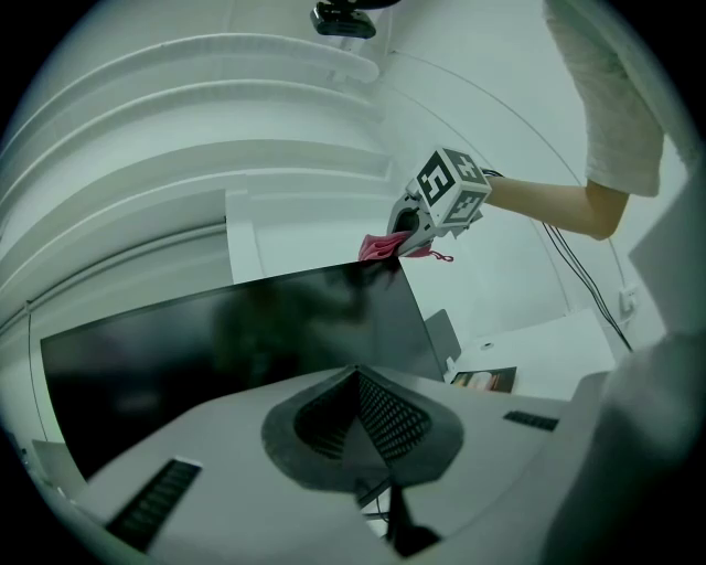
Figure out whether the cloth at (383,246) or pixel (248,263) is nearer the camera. cloth at (383,246)
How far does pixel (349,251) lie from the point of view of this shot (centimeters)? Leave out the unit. 71.3
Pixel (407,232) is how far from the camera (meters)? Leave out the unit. 0.287
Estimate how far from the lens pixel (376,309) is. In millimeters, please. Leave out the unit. 251
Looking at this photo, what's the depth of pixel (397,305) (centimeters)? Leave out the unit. 27.3
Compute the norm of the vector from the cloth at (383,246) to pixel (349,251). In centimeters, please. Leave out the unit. 43.6
